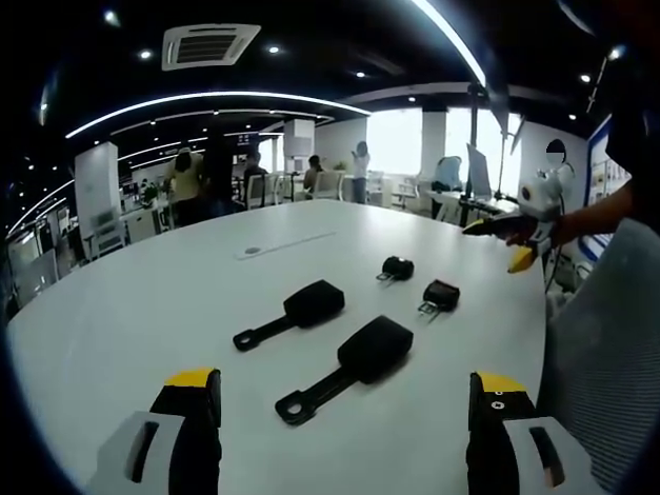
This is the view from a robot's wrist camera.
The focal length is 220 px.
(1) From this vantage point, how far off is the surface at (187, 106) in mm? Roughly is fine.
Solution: 3537 mm
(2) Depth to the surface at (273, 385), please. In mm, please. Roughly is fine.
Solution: 186 mm
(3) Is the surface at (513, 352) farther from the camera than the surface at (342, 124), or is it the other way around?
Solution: The surface at (342, 124)
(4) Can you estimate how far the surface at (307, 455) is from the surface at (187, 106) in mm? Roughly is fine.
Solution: 5795 mm
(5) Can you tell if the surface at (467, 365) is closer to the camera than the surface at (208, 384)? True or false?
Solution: False
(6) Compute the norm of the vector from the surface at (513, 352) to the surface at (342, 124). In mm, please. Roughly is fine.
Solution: 6532 mm
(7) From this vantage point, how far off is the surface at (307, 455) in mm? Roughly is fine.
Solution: 119 mm
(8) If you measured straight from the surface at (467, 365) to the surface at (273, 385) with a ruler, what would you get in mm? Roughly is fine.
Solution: 215 mm
